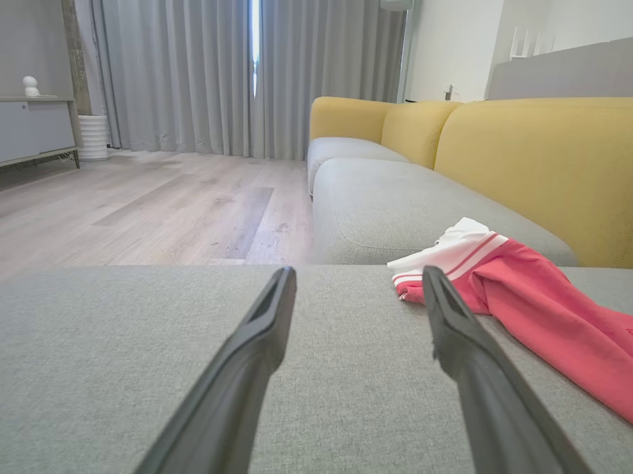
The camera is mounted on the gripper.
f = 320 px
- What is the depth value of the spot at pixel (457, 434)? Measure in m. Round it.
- 0.2 m
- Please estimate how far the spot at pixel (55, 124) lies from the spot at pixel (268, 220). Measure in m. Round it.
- 1.7 m
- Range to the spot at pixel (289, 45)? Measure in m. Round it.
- 3.2 m
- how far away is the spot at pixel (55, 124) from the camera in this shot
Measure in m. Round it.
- 2.3 m
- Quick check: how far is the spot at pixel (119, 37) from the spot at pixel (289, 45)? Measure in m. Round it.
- 1.6 m
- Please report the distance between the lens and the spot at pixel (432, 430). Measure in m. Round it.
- 0.2 m
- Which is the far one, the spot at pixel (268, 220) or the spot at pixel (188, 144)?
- the spot at pixel (188, 144)
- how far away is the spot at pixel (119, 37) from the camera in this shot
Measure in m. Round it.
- 3.2 m
